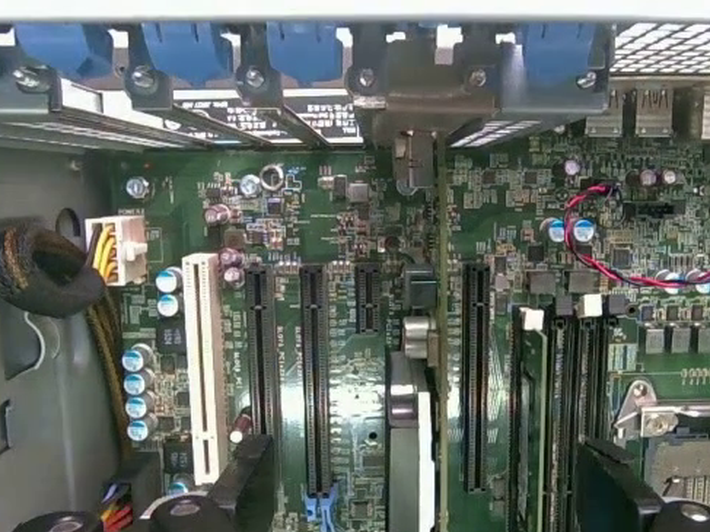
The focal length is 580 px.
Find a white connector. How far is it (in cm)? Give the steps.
Pixel: (130, 249)
Endpoints: (113, 216), (121, 285)
Span in the image = √((121 − 113)² + (285 − 216)²) = 69 px
Real span ≈ 2.4 cm
Distance = focal length × real span ÷ span in the image = 580 × 2.4 ÷ 69 = 20.2 cm
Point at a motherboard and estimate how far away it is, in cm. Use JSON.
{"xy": [324, 279], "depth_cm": 21.8}
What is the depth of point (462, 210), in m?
0.218
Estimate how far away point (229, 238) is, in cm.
21.5
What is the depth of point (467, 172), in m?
0.217
